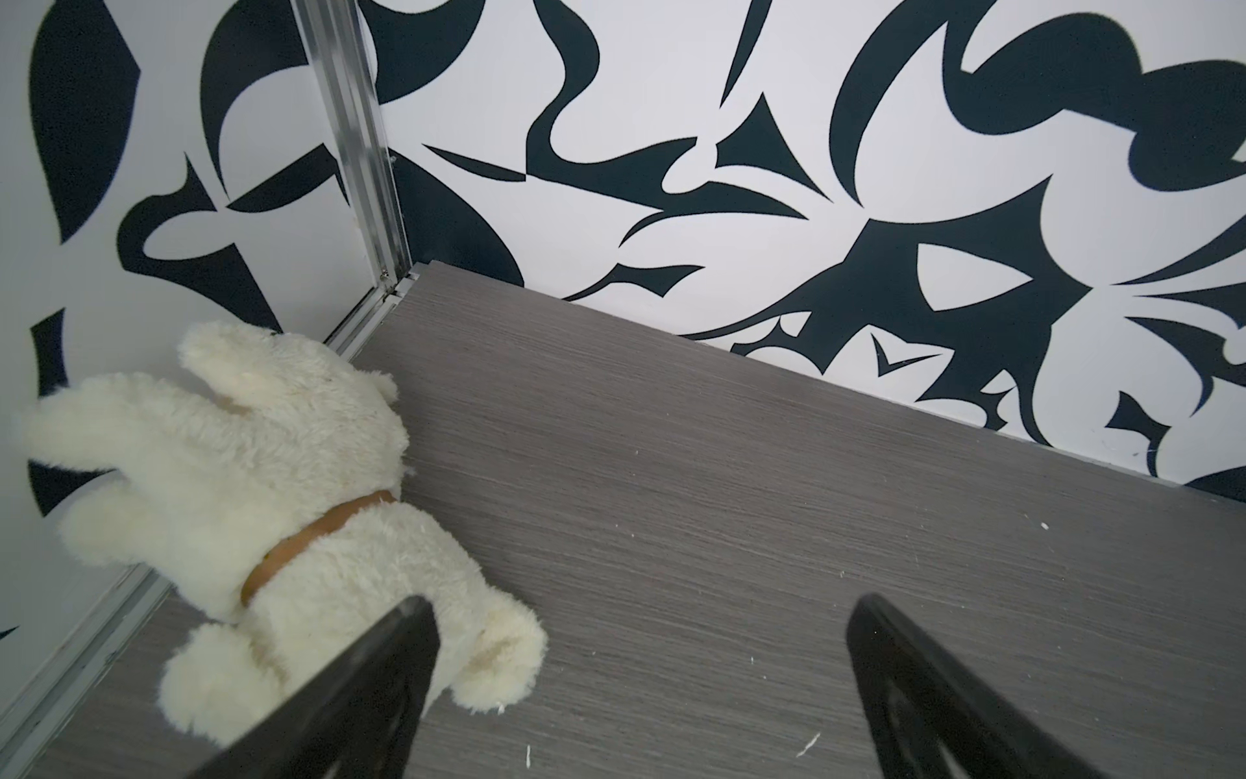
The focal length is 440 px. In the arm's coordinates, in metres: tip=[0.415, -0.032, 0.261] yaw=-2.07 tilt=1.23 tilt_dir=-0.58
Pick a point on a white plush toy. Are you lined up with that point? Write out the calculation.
White plush toy: at (270, 485)
Going straight down, the gripper lands at: (548, 744)
Error right in the picture ≈ -0.164 m
Error up in the picture ≈ 0.087 m
Picture right, in the arm's axes = (cos(yaw), sin(yaw)) = (cos(-2.07), sin(-2.07)) = (-0.479, -0.878)
Picture up, in the arm's axes = (-sin(yaw), cos(yaw)) = (0.878, -0.479)
Move = error right · picture right + error up · picture up = -0.164 · (-0.479, -0.878) + 0.087 · (0.878, -0.479) = (0.155, 0.102) m
Target = tip + move = (0.415, -0.032) + (0.155, 0.102) = (0.570, 0.070) m
Distance to move = √(0.155² + 0.102²) = 0.186 m
Lined up (within 0.02 m)? 0.186 ≥ 0.02, so no
